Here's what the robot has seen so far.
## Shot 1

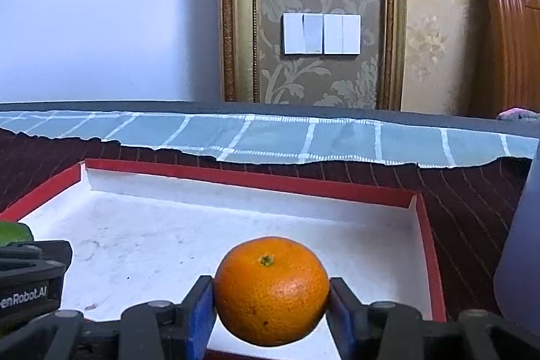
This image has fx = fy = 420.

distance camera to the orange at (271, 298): 119 millimeters
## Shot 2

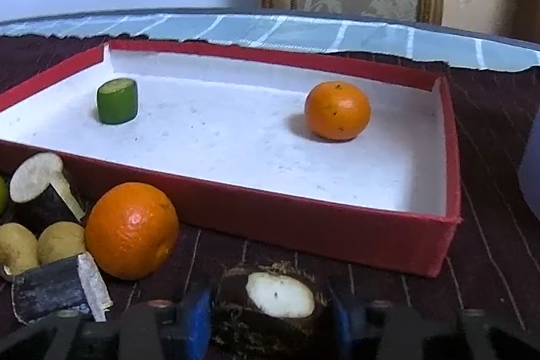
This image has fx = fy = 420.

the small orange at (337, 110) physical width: 43 millimeters
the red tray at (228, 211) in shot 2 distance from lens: 190 millimeters
